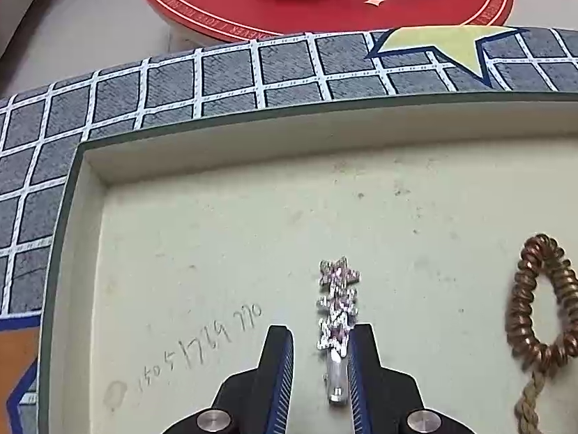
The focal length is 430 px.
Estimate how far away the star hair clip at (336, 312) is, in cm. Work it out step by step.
True span ≈ 6.0 cm
Opposite edges: (330, 402), (340, 258)
Span in the image = √((340 - 330)² + (402 - 258)²) = 144 px
Distance = focal length · true span / span in the image = 430 · 6.0 / 144 = 17.9 cm
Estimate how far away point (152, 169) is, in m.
0.210
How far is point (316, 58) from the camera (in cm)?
26.7
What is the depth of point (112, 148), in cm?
19.3
